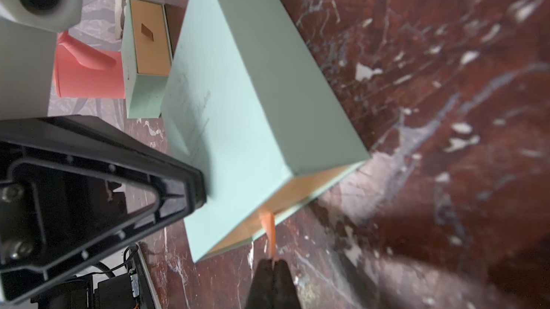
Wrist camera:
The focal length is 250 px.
> From the camera's perspective on the wrist, up or down to point at the box at pixel (145, 47)?
It has to go up to point at the box at pixel (145, 47).
> Tool tip moves 10 cm along its heading. Still short of the box at pixel (145, 47) afterwards? (yes/no)
yes
> To get my fingers lined up with the box at pixel (145, 47), which way and how far do I move sideways?
About 12.5 cm left.
